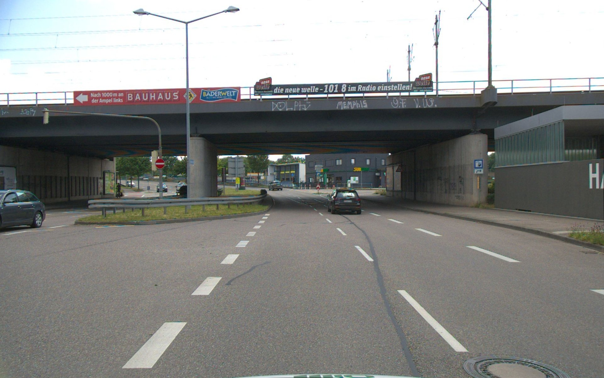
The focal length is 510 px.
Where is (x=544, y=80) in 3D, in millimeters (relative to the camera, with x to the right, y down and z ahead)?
(15482, -6511, 33069)

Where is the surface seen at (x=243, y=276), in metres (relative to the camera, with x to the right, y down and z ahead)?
(-1.12, 1.51, 8.91)

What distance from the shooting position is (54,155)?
4868 cm

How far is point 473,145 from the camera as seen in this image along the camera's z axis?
114 feet

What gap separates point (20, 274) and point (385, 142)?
39.4m

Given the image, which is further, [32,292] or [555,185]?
[555,185]

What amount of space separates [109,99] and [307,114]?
14.0m

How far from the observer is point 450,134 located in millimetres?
38781

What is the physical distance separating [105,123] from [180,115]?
22.3 feet

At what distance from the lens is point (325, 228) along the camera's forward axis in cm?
1990

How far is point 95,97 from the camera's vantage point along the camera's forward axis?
35.9 metres

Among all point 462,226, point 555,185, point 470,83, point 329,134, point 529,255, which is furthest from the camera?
point 329,134

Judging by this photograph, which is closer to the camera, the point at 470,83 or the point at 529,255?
the point at 529,255

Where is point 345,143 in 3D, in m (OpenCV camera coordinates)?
(3.44, -3.66, 45.64)

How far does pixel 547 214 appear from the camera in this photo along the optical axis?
25239 mm

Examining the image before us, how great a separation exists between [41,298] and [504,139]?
94.3ft

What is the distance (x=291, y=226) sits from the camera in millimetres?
21149

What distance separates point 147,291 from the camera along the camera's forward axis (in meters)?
7.61

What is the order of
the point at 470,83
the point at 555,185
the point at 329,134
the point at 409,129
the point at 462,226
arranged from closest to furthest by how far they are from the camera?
the point at 462,226 < the point at 555,185 < the point at 470,83 < the point at 409,129 < the point at 329,134

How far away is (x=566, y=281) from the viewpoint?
28.4ft

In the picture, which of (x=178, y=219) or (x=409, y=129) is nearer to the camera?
(x=178, y=219)

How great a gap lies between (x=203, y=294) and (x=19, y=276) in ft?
12.2

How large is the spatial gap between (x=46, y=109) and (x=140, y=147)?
457 inches
